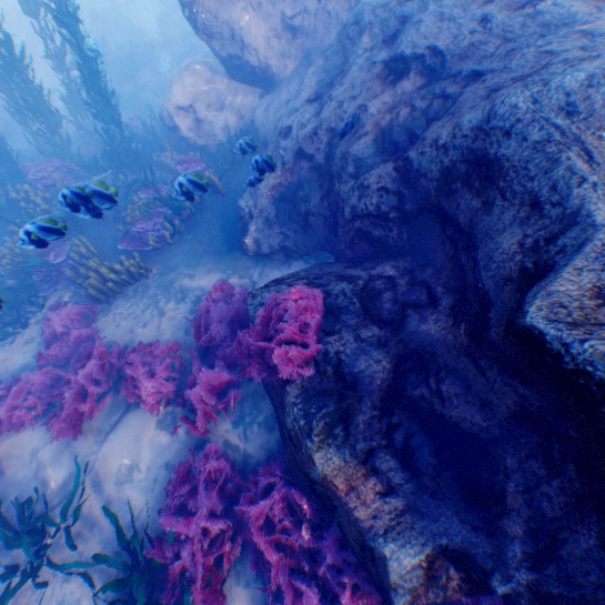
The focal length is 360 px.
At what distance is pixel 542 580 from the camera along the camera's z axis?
3.15 meters

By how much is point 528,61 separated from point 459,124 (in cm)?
137

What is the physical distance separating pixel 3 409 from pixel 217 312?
430cm

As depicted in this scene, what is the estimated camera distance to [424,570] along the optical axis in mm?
3414

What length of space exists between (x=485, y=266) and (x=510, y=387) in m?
1.24

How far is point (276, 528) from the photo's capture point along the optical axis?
14.5ft

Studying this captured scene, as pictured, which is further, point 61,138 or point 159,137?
point 159,137

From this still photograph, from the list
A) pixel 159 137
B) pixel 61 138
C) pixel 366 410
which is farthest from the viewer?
pixel 159 137

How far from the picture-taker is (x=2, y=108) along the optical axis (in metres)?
19.0

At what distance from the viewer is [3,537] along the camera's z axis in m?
4.93

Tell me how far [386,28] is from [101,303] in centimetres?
862

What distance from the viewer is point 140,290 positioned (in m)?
7.97

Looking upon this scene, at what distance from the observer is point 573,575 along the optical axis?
3.07 metres

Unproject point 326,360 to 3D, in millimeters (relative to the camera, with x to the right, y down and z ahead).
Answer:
(287, 704, 4467)

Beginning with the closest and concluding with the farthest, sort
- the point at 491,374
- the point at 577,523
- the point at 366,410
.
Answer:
the point at 577,523 < the point at 491,374 < the point at 366,410

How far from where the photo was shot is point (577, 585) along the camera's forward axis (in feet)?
9.96

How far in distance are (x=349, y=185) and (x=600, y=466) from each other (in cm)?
464

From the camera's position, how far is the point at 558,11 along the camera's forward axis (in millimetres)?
4874

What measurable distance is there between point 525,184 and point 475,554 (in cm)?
352

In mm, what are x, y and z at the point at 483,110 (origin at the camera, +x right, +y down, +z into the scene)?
(2029, -2175, 4022)

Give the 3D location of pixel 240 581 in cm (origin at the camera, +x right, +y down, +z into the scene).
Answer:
(-79, 343, 456)

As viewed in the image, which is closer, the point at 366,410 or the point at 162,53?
the point at 366,410
